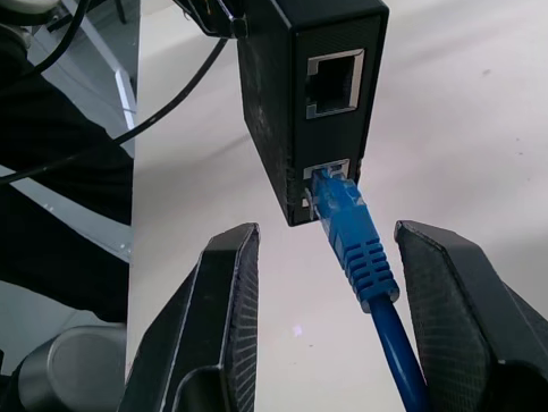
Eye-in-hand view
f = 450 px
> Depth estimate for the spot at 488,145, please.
Around 234 mm.
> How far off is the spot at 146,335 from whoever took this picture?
Maybe 66 mm.
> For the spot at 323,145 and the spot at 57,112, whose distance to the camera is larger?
Probably the spot at 57,112.
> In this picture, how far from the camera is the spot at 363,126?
It's roughly 106 mm from the lens.
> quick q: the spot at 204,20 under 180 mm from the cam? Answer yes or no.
yes
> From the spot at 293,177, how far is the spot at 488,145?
Roughly 171 mm in a straight line.
